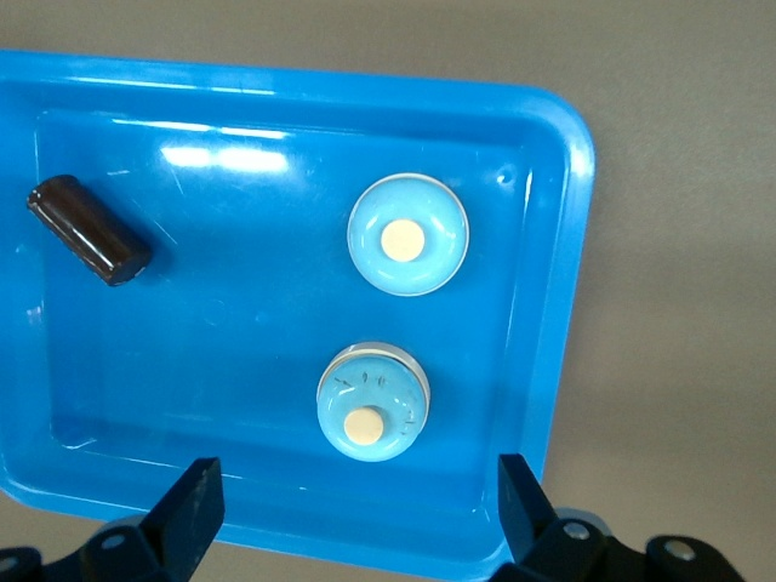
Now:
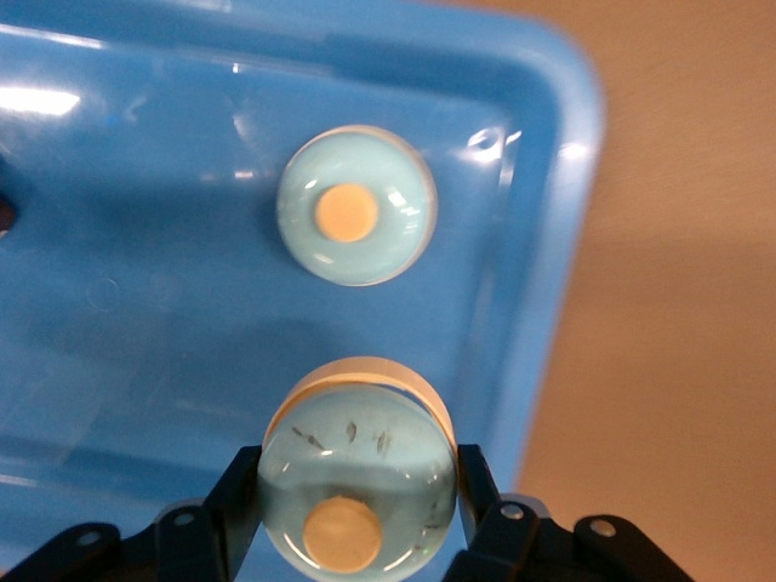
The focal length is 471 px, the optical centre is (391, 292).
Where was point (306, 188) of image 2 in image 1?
[370, 223]
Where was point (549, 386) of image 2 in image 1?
[573, 373]
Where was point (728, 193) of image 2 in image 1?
[711, 206]
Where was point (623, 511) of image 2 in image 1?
[646, 481]
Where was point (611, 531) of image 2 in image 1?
on the gripper
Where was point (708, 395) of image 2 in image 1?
[712, 377]
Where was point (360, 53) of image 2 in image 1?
[407, 120]
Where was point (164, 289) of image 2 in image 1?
[260, 305]
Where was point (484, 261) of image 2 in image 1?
[512, 272]
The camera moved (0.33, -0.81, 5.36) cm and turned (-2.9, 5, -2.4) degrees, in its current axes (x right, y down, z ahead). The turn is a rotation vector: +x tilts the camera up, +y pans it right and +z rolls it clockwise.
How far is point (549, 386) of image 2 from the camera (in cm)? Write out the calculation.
Match in image 1: (573, 373)
Lens distortion: small
With the camera's turn undone = (573, 373) rotated by (2.9, -5, 2.4) degrees = (523, 353)
Shift in y = 353 - 386 = -33 px
Pixels from centre = 353 - 292 = 61 px
Depth = (focal length * move down - pixels from centre * move ahead) / shift = (471 * (-0.81) - 61 * 5.36) / (-33) = (-381.51 - 326.96) / (-33) = -708.47 / (-33) = 21.5 cm
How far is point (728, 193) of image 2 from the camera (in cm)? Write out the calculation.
Match in image 1: (711, 206)
Lens distortion: small
With the camera's turn undone = (711, 206) rotated by (2.9, -5, 2.4) degrees = (660, 198)
Shift in x = 660 - 728 = -68 px
Pixels from centre = 660 - 391 = 269 px
Depth = (focal length * move right - pixels from centre * move ahead) / shift = (471 * 0.33 - 269 * 5.36) / (-68) = (155.43 - 1441.84) / (-68) = -1286.41 / (-68) = 18.9 cm
